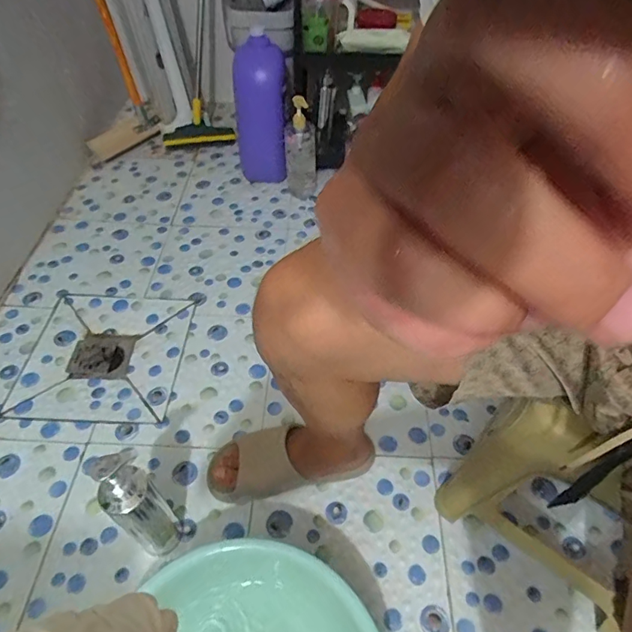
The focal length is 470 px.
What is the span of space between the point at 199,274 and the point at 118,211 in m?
0.32

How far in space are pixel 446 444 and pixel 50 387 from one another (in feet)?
2.42

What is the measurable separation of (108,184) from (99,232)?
19.2 cm

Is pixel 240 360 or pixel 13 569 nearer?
pixel 13 569

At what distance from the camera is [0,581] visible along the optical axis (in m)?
0.68

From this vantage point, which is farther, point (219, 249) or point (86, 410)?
point (219, 249)

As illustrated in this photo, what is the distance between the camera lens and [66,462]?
2.584 ft

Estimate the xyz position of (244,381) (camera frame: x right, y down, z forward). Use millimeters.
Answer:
(-137, 126, 898)

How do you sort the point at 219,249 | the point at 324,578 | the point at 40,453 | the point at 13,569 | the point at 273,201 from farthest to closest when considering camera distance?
the point at 273,201 → the point at 219,249 → the point at 40,453 → the point at 13,569 → the point at 324,578

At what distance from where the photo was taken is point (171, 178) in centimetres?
128.9

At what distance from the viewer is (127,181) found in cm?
128.4

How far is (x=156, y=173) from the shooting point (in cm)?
129.6

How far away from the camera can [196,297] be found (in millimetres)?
1033

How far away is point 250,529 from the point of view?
0.73 meters

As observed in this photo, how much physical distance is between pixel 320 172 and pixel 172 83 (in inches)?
19.87

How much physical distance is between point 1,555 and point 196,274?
620mm

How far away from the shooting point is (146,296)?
3.387 feet

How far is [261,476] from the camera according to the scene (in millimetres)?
731

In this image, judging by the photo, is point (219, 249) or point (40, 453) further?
point (219, 249)

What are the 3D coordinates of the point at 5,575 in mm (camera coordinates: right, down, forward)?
(-451, 378, 681)

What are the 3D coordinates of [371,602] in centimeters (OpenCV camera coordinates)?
(7.8, 40.2, 65.7)

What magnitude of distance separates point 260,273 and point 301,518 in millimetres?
556

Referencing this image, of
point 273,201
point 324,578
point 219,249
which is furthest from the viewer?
point 273,201
